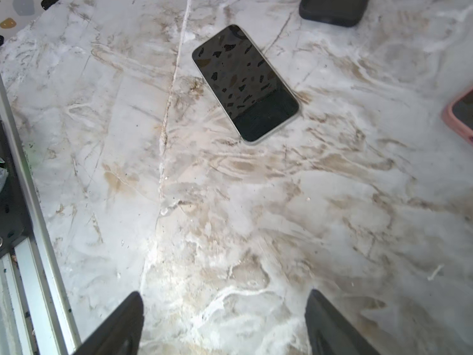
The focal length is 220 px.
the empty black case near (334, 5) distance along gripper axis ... 251mm.
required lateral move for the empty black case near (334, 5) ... Right.
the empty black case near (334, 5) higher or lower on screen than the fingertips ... Higher.
